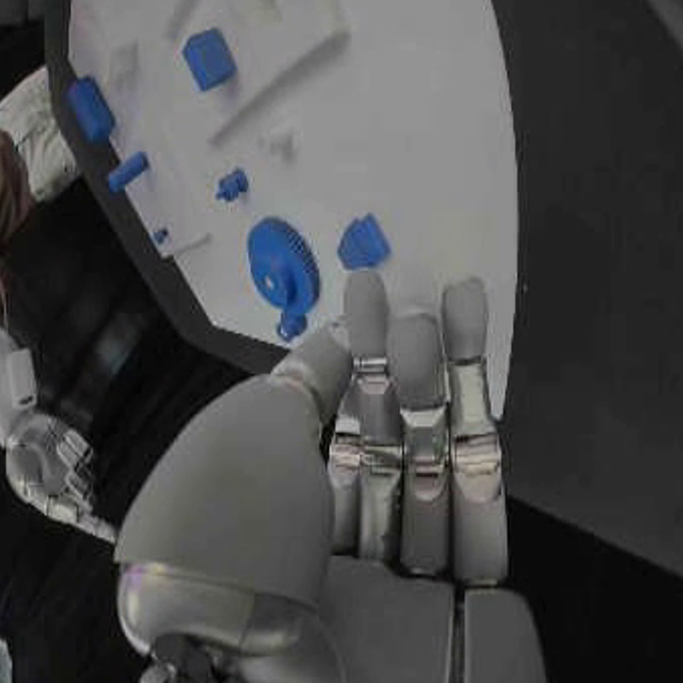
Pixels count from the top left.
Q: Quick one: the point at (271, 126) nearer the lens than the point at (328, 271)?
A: Yes.
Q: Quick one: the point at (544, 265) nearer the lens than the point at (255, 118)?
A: Yes.
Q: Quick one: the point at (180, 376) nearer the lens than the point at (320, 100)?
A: No.
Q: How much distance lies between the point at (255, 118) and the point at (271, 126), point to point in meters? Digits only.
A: 0.012
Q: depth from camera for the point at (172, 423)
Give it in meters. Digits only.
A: 1.028
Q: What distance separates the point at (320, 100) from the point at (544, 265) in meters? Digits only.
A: 0.115
